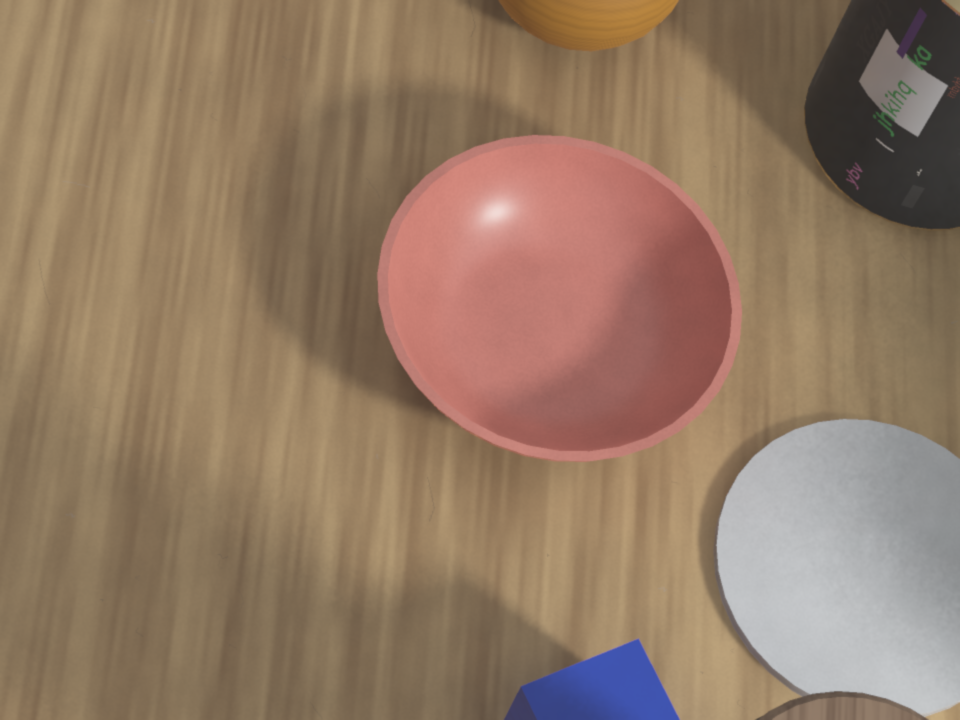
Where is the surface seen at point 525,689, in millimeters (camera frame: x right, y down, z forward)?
(12, 86, 623)

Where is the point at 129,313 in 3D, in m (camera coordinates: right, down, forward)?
(-0.102, -0.014, 0.695)

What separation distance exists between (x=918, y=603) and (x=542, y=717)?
0.131 metres

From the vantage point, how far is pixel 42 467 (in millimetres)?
668

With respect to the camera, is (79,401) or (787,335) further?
(787,335)

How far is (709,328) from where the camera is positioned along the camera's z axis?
0.700 metres

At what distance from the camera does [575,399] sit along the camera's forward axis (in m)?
0.700

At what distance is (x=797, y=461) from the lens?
2.303 ft

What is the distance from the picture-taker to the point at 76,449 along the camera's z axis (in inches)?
26.48

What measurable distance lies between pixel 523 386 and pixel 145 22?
0.168 metres

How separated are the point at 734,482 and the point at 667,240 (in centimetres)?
7.6

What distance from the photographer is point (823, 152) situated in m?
0.746

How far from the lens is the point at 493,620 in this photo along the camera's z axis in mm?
669

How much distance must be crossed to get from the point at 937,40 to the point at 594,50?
11.9cm

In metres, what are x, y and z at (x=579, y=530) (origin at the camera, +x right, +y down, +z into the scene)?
(0.029, 0.049, 0.685)

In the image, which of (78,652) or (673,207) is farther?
(673,207)

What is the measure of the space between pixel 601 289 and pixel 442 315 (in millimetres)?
50

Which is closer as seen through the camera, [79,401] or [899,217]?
[79,401]

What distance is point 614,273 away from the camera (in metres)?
0.720

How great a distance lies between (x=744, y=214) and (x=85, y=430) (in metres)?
0.216

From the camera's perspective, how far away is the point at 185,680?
2.122 feet
